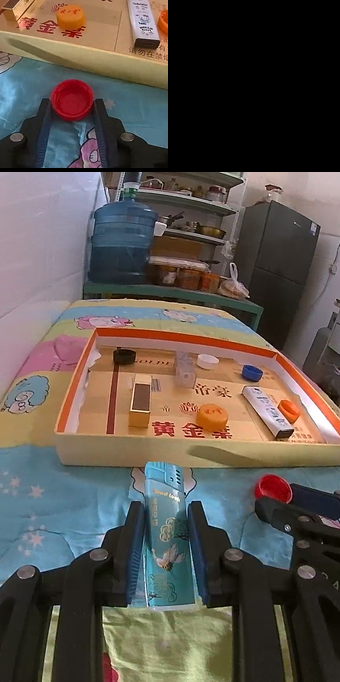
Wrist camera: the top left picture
A gripper closing on the red cap seen at x=72, y=103 needs an opening of about 31 mm.
